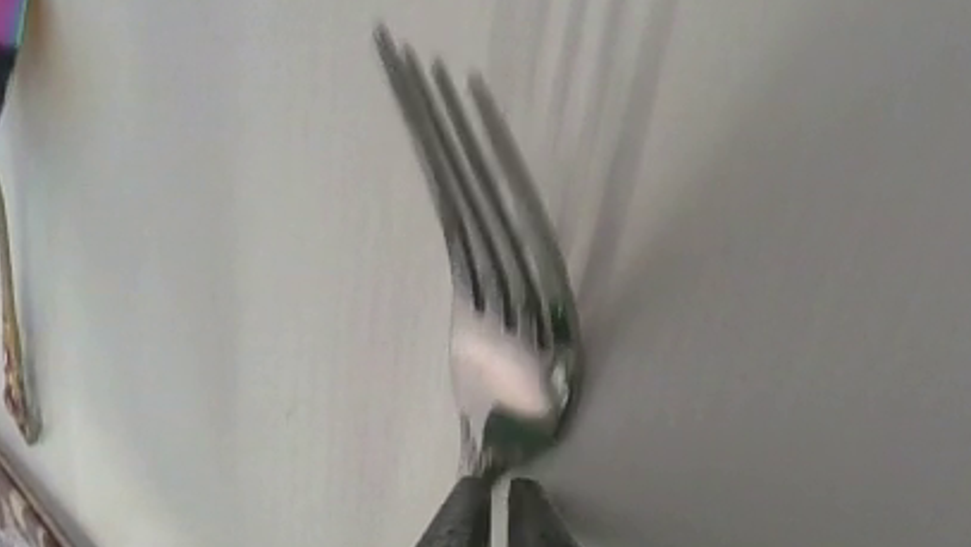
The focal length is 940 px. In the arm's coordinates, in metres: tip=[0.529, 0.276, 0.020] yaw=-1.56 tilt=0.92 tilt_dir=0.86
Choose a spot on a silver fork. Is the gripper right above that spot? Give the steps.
Silver fork: pixel (514, 342)
Going straight down, the gripper lands at: (515, 485)
Gap right in the image ≈ 0.002 m
Gap up in the image ≈ 0.026 m
Image right, in the arm's axes = (cos(yaw), sin(yaw)) = (cos(-1.56), sin(-1.56)) = (0.011, -1.000)
Image up, in the arm's axes = (-sin(yaw), cos(yaw)) = (1.000, 0.011)
Move = gap right * image right + gap up * image up = 0.002 * (0.011, -1.000) + 0.026 * (1.000, 0.011) = (0.026, -0.002) m
Target = tip + move = (0.529, 0.276) + (0.026, -0.002) = (0.555, 0.274) m
Distance to move = sqrt(0.026^2 + (-0.002)^2) = 0.026 m
Lined up (within 0.02 m)? 0.026 >= 0.02, so no
